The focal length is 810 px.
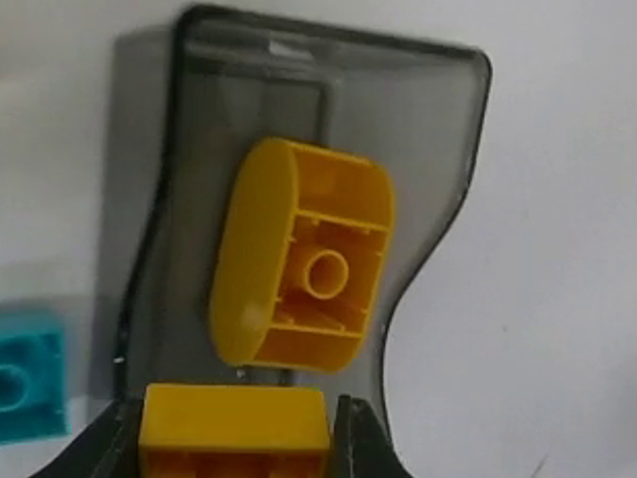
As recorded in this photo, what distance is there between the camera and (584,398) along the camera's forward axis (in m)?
0.337

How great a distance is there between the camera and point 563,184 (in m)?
0.307

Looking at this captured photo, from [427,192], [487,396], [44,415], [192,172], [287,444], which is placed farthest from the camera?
[487,396]

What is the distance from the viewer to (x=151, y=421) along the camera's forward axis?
4.80 inches

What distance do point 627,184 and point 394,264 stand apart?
0.343ft

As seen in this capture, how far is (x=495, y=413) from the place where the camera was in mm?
315

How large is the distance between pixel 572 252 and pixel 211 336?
0.150 metres

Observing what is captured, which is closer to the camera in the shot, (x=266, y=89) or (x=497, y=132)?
(x=266, y=89)

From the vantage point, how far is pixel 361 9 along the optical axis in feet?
0.835

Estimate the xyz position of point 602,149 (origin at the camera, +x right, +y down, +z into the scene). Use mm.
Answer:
(103, -32, 312)

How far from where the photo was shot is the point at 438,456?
30.6cm

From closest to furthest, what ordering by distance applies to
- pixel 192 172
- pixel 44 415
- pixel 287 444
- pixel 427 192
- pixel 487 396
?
pixel 287 444
pixel 44 415
pixel 192 172
pixel 427 192
pixel 487 396

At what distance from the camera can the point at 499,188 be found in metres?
0.293

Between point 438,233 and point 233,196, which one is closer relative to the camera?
point 233,196

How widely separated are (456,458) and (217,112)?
16.4 cm

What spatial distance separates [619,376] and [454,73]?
0.153 m

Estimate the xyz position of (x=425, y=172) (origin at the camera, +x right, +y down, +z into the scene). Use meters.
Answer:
(0.035, -0.021, 0.278)

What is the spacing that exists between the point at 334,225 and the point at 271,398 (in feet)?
0.297

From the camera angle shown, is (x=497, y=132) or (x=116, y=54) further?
(x=497, y=132)

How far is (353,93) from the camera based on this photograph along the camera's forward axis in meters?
0.255

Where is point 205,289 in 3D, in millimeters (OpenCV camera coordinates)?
(-35, 16, 246)

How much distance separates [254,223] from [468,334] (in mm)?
113

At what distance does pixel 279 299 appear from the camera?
21.6 centimetres
